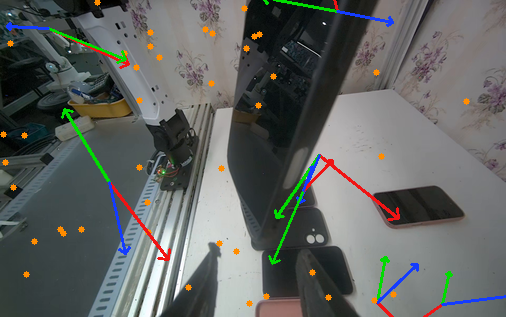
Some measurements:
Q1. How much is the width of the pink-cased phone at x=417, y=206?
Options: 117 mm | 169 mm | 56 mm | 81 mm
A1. 81 mm

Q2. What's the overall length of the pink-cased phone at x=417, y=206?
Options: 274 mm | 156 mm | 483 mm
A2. 156 mm

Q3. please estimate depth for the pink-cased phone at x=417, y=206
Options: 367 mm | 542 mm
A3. 367 mm

